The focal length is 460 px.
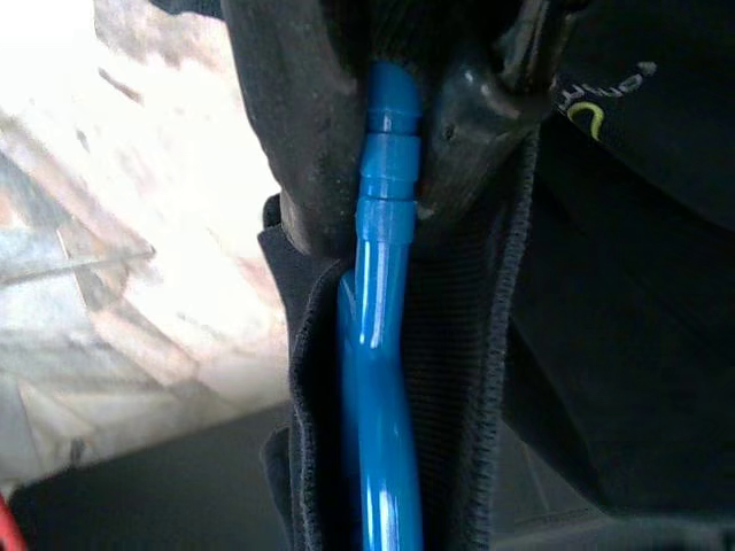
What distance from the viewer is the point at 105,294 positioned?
1.009 m

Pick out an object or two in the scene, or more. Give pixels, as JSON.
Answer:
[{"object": "blue hanger", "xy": [378, 380]}]

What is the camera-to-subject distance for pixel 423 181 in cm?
6.5

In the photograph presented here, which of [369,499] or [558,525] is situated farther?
[558,525]

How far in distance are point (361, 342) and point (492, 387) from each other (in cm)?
2.2

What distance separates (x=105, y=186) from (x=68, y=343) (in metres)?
0.458

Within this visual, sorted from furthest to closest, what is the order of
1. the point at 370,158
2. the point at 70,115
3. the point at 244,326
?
the point at 244,326 → the point at 70,115 → the point at 370,158

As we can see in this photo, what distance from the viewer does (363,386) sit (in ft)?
0.240

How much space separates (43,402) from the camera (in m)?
1.214

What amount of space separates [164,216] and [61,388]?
2.064 feet

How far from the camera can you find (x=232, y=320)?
110.0cm

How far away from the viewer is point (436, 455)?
78 mm

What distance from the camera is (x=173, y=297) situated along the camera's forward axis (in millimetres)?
1042

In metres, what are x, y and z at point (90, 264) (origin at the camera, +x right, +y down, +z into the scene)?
(-0.568, -0.039, 0.943)

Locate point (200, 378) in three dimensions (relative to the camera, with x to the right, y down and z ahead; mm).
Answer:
(-441, 255, 1225)

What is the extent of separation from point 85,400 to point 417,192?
1424 millimetres

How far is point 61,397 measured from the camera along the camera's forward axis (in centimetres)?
120.6

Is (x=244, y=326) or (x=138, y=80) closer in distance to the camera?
(x=138, y=80)
